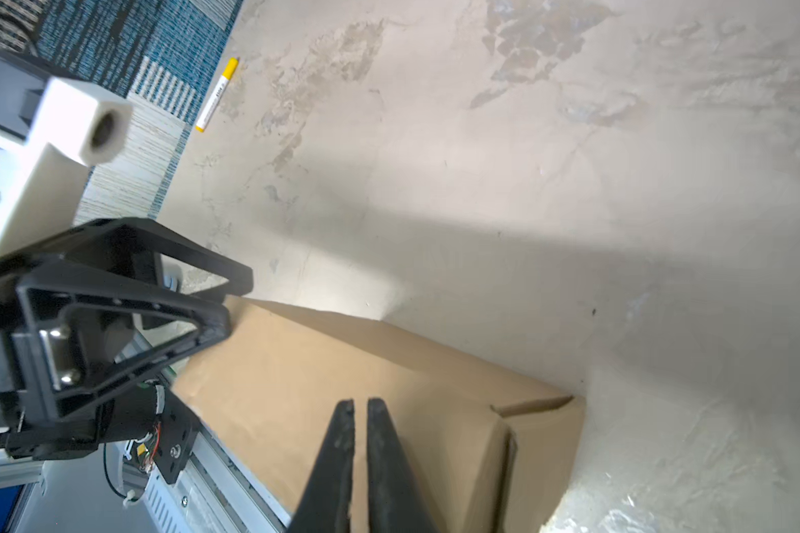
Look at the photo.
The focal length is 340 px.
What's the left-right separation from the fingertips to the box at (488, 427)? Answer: It comes to 4 centimetres right.
